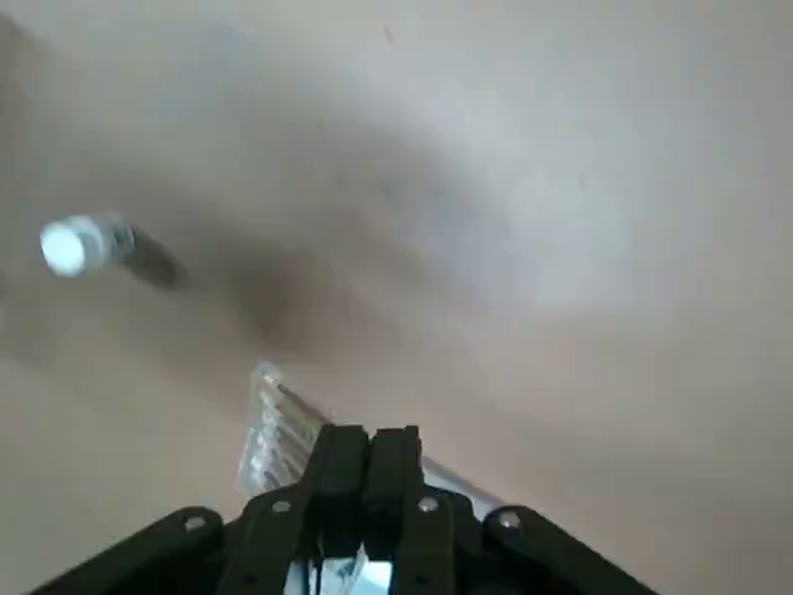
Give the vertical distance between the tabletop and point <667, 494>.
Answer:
0.0 inches
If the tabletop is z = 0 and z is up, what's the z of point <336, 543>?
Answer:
10.5 inches
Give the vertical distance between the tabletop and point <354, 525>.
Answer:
10.5 inches
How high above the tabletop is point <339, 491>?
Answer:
10.6 inches
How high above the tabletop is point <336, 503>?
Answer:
10.6 inches
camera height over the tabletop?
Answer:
14.2 inches
